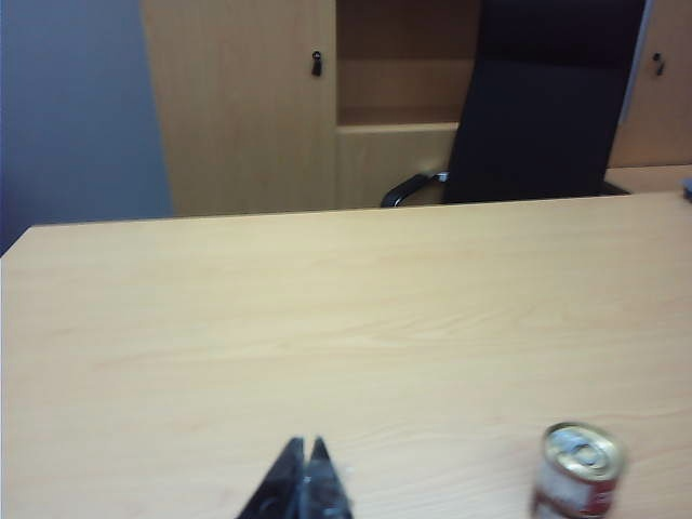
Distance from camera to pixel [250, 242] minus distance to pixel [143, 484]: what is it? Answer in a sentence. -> Measured from the camera, pixel [250, 242] sits behind pixel [143, 484] by 424mm.
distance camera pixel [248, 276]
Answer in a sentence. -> The estimated depth of pixel [248, 276] from the camera is 721mm.
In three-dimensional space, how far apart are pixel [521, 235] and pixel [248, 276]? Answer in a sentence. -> A straight line from pixel [521, 235] to pixel [248, 276] would be 482mm long.
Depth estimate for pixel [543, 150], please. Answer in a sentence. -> Pixel [543, 150] lies at roughly 1350mm from the camera.
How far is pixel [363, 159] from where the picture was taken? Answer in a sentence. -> Pixel [363, 159] appears at a camera distance of 1527mm.
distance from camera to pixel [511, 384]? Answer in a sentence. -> Seen from the camera, pixel [511, 384] lies at a depth of 519mm.
